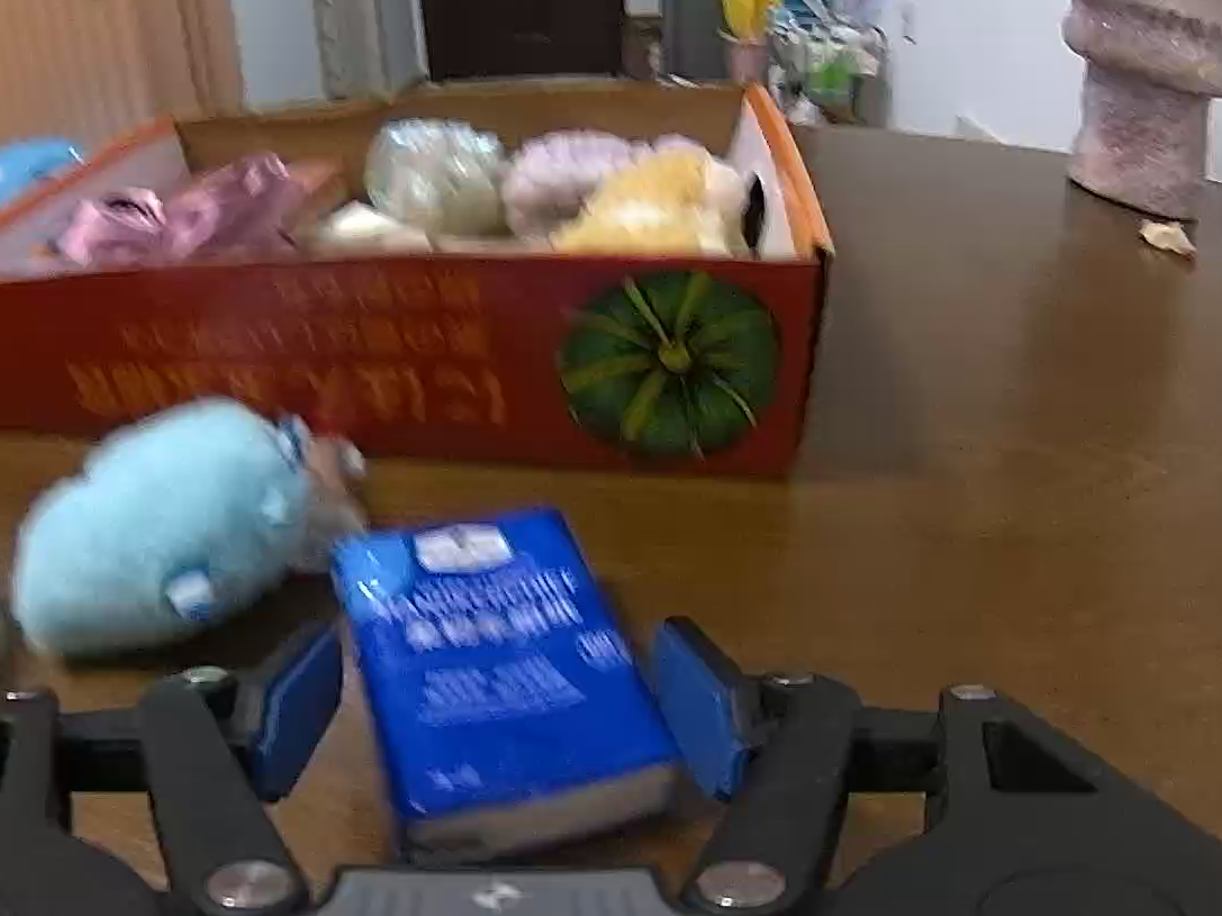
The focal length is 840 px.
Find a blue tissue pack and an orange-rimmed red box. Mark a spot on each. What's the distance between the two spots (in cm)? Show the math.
Blue tissue pack: pixel (512, 704), depth ≈ 14.5 cm
Orange-rimmed red box: pixel (680, 364), depth ≈ 21.3 cm
Gap across the image ≈ 8.1 cm
Depth gap = 21.3 − 14.5 = 6.8 cm
Total distance = √(gap across the image² + depth gap²) = √(8.1² + 6.8²) = 10.6 cm
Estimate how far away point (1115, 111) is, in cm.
40.5
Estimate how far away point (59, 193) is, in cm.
34.8
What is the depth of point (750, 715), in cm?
9.2
